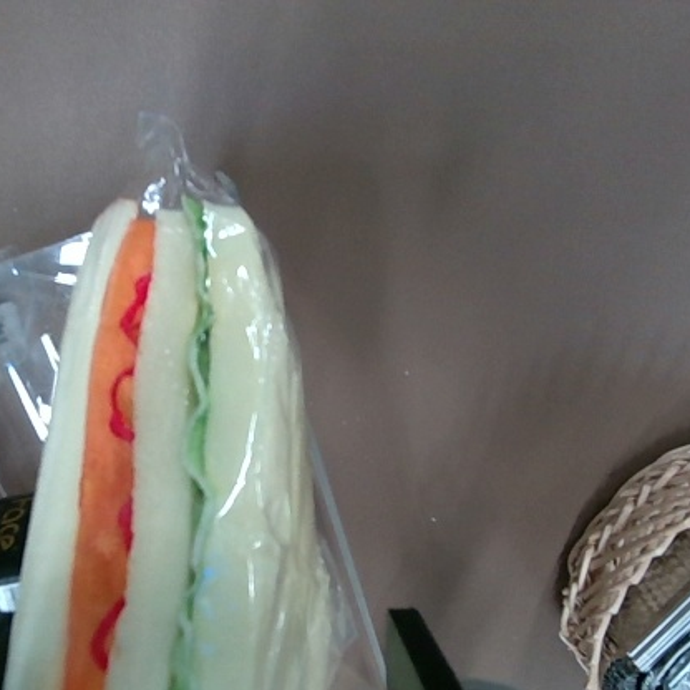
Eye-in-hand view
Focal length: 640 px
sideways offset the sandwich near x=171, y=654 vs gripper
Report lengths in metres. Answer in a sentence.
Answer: The left/right gap between the gripper fingers and the sandwich near x=171, y=654 measures 0.006 m left.
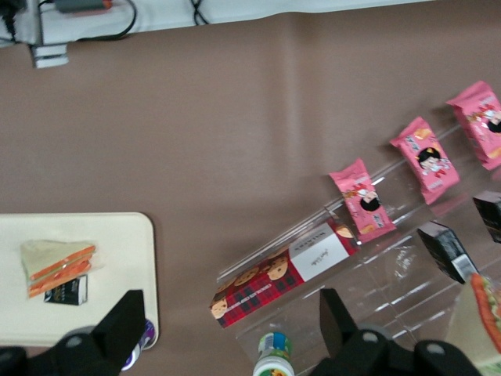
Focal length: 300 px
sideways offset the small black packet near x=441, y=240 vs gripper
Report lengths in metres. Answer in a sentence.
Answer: The left/right gap between the gripper fingers and the small black packet near x=441, y=240 measures 0.244 m right.
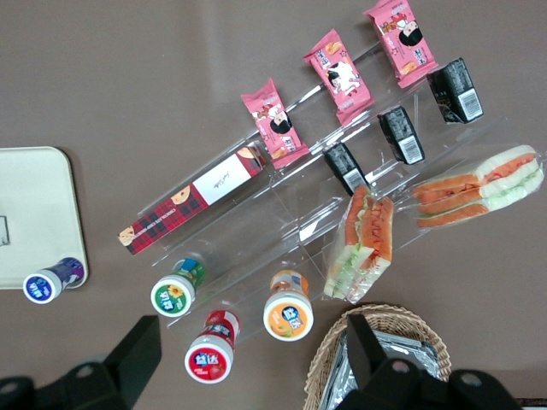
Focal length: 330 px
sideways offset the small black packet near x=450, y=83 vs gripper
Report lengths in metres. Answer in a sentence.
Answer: The left/right gap between the gripper fingers and the small black packet near x=450, y=83 measures 0.213 m right.
